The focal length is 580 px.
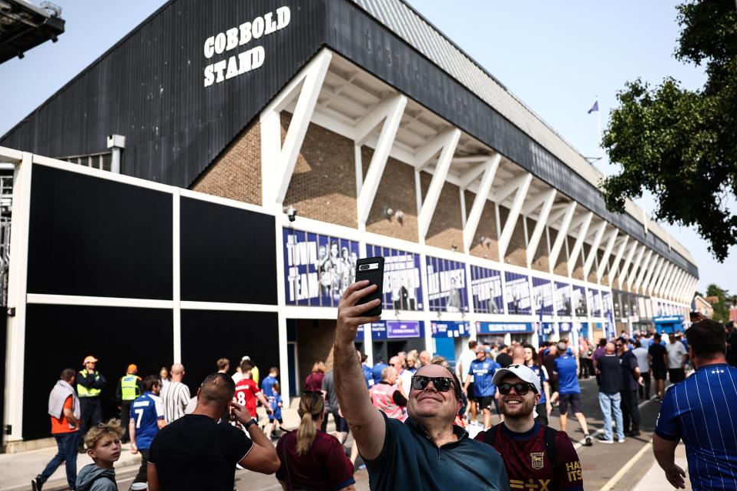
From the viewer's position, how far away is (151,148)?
25.3 m

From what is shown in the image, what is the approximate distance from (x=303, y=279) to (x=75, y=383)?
397 inches

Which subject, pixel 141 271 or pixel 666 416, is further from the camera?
pixel 141 271

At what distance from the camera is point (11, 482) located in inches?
392

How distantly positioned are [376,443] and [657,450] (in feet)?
8.23

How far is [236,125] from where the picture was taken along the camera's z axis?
2256 centimetres

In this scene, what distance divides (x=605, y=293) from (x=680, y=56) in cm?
4898

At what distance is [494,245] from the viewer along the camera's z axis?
3879cm

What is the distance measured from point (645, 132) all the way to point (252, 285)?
1310 cm

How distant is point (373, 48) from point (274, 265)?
9.62 metres

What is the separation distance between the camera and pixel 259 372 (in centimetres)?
2026

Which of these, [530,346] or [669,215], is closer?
[530,346]

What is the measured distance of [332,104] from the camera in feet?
82.6

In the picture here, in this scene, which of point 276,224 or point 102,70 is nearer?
point 276,224

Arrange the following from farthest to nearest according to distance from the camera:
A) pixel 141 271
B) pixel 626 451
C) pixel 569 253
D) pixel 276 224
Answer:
pixel 569 253 → pixel 276 224 → pixel 141 271 → pixel 626 451

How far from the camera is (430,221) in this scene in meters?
30.3

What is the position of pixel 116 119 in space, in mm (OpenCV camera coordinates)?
(-11602, -5802, 26852)

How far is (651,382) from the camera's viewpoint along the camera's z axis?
74.6 ft

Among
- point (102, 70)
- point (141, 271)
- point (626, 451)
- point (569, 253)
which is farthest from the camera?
point (569, 253)

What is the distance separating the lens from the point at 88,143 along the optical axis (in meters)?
27.9

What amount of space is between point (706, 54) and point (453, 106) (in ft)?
49.1

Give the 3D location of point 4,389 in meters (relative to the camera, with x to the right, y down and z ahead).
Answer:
(-8.27, 3.26, 13.24)

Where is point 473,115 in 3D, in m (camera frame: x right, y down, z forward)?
(5.50, -6.85, 30.60)
